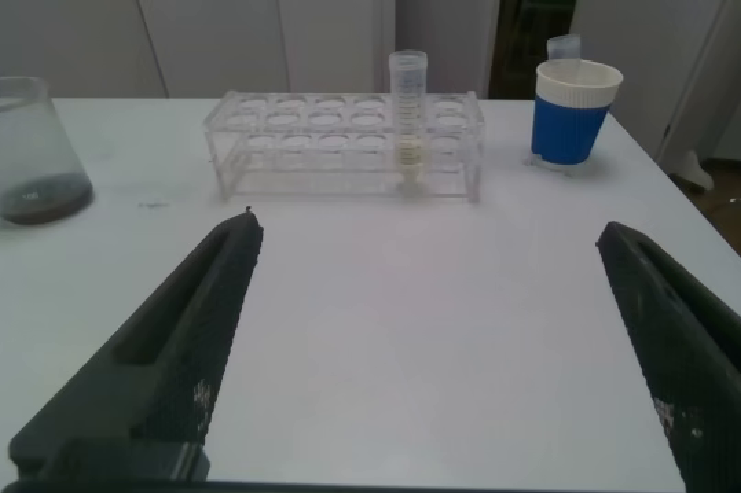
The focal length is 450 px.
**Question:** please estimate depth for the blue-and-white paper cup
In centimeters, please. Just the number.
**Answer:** 43.6

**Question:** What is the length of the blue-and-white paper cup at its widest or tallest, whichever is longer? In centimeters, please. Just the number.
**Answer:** 9.9

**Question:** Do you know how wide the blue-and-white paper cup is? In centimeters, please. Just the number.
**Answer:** 6.3

